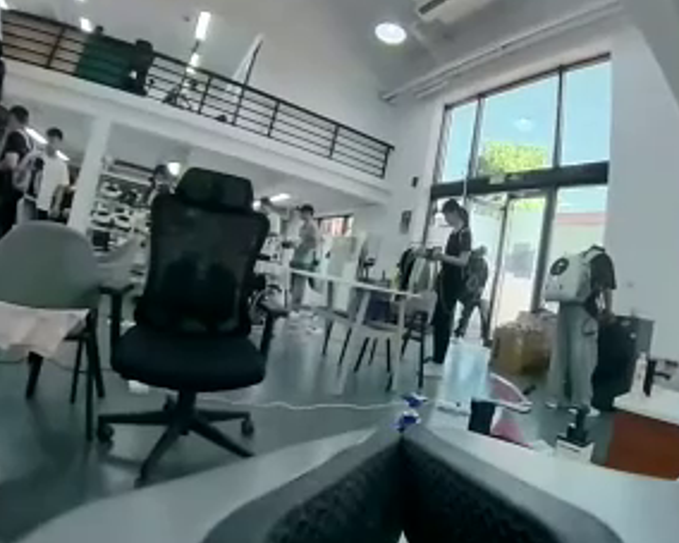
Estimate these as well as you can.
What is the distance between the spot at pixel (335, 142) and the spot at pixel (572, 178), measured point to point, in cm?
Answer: 426.8 centimeters
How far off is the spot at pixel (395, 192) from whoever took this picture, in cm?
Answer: 688.9 centimeters
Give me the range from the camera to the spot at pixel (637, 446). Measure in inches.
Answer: 41.6 inches
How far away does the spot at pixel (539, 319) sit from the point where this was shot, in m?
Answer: 3.918 meters
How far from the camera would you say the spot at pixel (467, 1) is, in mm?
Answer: 4374 millimeters
